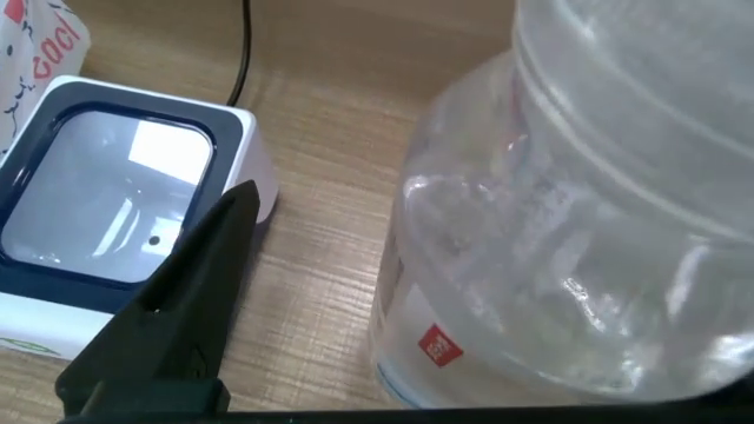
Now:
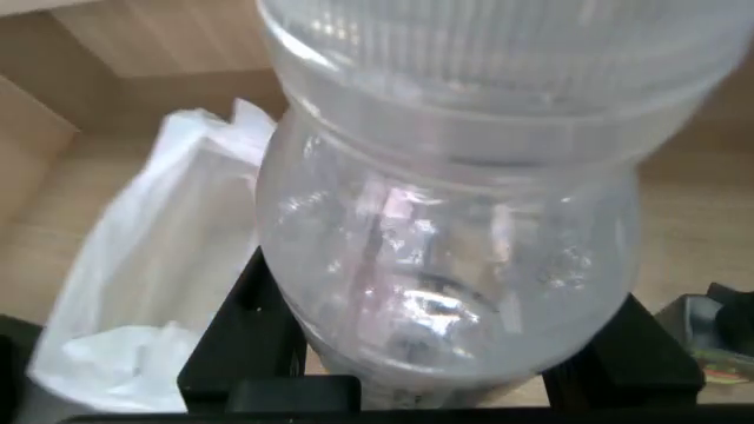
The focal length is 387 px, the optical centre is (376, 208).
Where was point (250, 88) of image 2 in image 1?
out of view
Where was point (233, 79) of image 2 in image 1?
out of view
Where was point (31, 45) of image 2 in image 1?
out of view
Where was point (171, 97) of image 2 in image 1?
out of view
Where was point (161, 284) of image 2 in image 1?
out of view
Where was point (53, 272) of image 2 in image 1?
out of view
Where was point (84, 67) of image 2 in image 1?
out of view
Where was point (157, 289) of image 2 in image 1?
out of view
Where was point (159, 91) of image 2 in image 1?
out of view
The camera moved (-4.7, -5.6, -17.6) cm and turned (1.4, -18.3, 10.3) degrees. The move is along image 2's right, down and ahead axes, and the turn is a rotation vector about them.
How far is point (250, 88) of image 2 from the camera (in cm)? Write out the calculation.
Match in image 1: out of view, so can't triangulate
Depth by eye ~ 59.6 cm
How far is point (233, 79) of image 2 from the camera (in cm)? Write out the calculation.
Match in image 1: out of view, so can't triangulate
Depth by eye ~ 61.4 cm
